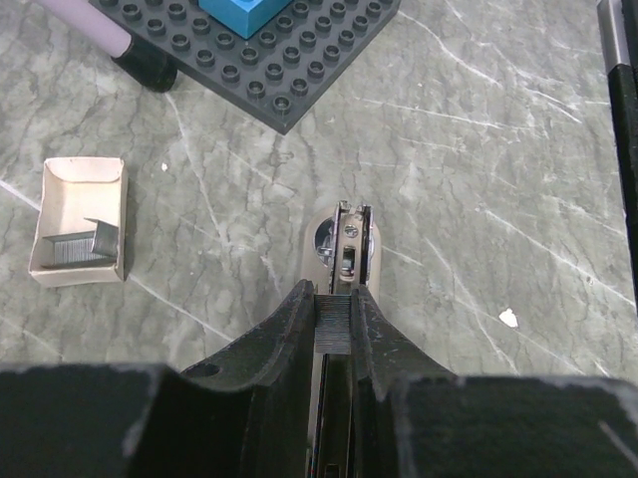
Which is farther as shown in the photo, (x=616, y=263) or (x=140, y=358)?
(x=616, y=263)

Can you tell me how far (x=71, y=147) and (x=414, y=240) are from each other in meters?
0.17

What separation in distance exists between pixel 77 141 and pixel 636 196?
0.31m

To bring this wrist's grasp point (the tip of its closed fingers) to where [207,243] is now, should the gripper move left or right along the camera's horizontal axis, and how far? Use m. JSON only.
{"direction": "left", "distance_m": 0.056}

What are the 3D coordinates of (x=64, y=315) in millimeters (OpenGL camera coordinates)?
(-103, -31, -181)

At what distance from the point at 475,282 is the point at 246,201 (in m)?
0.12

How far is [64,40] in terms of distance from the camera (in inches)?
9.33

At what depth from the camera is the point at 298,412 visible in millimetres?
93

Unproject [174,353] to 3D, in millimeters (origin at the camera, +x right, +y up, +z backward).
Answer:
(-58, -47, -180)

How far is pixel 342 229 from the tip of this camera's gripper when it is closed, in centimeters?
3.7

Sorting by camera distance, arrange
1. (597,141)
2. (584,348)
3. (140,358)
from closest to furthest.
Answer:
1. (140,358)
2. (584,348)
3. (597,141)

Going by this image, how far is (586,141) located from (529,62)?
67 millimetres

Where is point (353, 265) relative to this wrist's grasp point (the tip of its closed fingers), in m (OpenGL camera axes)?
(0.008, 0.008, -0.023)

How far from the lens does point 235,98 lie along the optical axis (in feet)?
0.74

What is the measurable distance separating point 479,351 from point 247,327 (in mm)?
106

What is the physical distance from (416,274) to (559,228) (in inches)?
3.55

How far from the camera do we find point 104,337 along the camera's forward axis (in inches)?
7.07

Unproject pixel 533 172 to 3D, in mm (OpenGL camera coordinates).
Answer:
(124, 38, -239)

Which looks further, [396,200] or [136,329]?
[396,200]

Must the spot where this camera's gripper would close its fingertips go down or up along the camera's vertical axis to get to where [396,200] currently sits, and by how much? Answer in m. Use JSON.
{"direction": "up", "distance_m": 0.038}

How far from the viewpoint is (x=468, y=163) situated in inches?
9.30

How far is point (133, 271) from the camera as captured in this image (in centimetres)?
19.1

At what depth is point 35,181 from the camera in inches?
8.00

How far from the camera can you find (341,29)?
0.25 meters

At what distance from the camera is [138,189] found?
8.16 inches

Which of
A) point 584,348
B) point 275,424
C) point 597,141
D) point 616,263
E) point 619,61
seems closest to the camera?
point 275,424

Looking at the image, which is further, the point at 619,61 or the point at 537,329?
the point at 619,61
